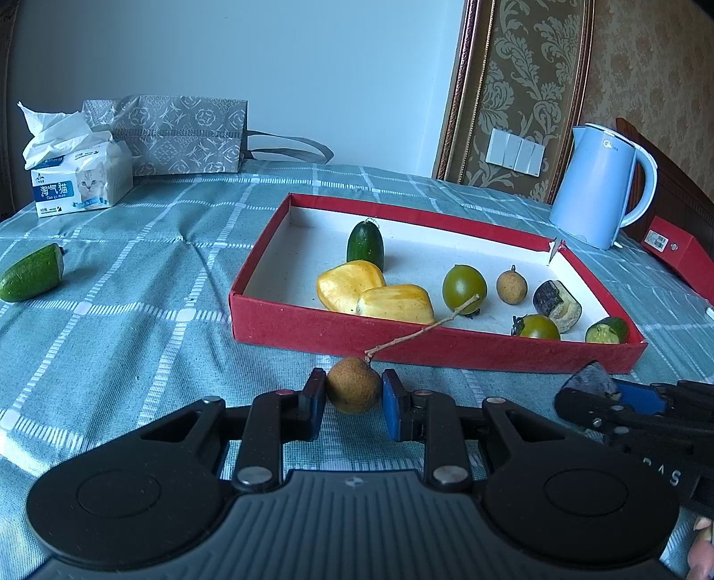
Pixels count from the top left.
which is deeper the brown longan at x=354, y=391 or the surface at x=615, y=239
Farther: the surface at x=615, y=239
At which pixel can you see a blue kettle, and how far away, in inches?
x=598, y=185, 18.9 inches
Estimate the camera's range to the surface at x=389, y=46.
The camera is 23.8 inches from the surface at x=389, y=46.
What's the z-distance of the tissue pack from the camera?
Roughly 11.3 inches.
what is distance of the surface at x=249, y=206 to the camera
About 14.6 inches from the camera.
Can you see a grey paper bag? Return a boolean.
true
